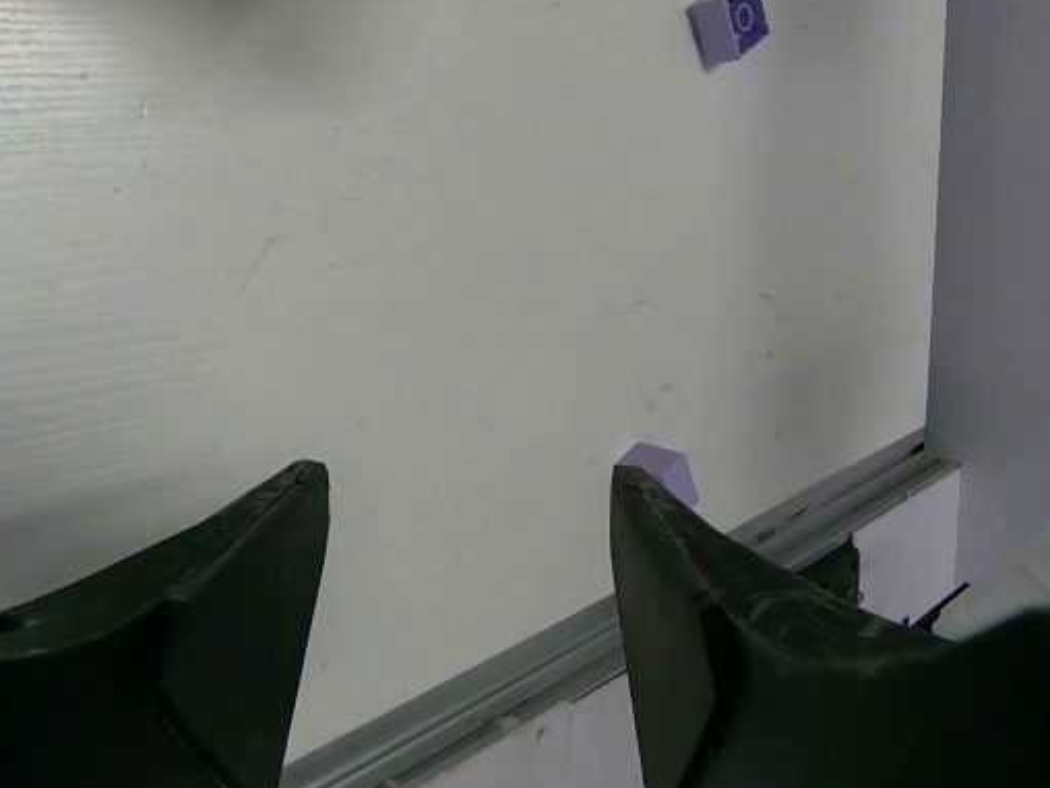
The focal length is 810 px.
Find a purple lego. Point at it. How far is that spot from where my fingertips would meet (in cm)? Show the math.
Where the fingertips would meet: pixel (465, 481), depth ≈ 14.9 cm
Purple lego: pixel (728, 19), depth ≈ 40.2 cm
Forward = object depth - fingertip depth = 40.2 - 14.9 = 25.3 cm
Right of the fingertips ≈ 12.2 cm
Down from the fingertips ≈ -20.2 cm
Total distance = √(forward² + right² + down²) = √(25.3² + 12.2² + (-20.2)²) = 34.6 cm
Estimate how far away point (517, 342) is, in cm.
37.5
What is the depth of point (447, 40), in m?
0.327
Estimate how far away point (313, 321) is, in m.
0.308
